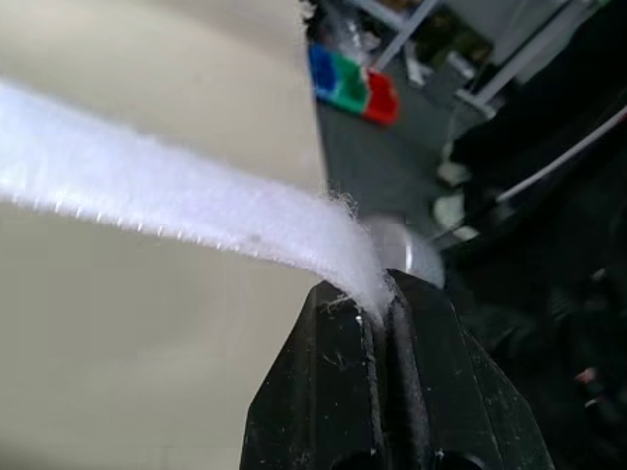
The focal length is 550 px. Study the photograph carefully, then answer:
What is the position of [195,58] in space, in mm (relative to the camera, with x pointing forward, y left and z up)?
(201, 43, 64)

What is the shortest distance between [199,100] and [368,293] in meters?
0.131

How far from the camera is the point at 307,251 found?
0.082 metres

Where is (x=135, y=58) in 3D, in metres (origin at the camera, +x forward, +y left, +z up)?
(0.183, 0.059, 0.059)

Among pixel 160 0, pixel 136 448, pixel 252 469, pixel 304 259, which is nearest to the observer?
pixel 252 469

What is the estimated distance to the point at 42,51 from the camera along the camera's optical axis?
0.162 m

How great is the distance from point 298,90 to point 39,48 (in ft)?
0.324

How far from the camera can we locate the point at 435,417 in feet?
0.199

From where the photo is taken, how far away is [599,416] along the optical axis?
0.808ft

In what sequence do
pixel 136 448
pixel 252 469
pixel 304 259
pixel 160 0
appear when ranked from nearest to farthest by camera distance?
pixel 252 469 → pixel 304 259 → pixel 136 448 → pixel 160 0

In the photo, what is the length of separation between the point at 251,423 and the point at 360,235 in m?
0.035

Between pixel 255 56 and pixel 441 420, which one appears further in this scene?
pixel 255 56

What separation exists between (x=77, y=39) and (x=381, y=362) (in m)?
0.151

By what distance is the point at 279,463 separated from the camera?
59 mm

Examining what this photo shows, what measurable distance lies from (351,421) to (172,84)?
0.503 ft

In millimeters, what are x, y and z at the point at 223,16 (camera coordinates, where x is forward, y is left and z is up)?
(225, 37, 89)

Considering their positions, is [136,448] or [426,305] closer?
[426,305]

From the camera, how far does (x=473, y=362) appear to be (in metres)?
0.069

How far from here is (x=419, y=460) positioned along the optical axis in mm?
60

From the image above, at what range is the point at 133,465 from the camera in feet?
0.370

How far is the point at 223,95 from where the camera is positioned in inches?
7.79

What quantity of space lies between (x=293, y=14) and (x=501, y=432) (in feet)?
0.771

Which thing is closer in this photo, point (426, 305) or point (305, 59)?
point (426, 305)
